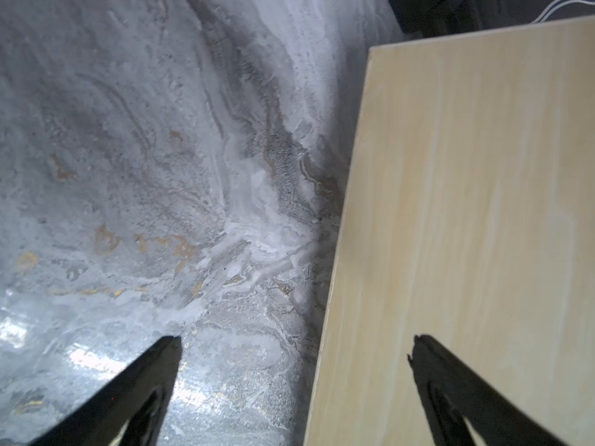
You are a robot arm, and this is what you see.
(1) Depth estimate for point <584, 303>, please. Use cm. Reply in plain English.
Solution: Point <584, 303> has a depth from the camera of 13.5 centimeters.
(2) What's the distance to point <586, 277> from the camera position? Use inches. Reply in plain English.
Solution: The depth of point <586, 277> is 5.3 inches.
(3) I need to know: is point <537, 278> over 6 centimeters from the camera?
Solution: Yes
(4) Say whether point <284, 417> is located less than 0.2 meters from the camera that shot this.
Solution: No
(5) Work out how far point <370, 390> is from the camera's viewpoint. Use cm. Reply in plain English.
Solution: The distance from the camera to point <370, 390> is 18.6 centimeters.
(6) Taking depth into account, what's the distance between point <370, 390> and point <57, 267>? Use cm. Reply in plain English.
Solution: The Euclidean distance from point <370, 390> to point <57, 267> measures 21.2 centimeters.
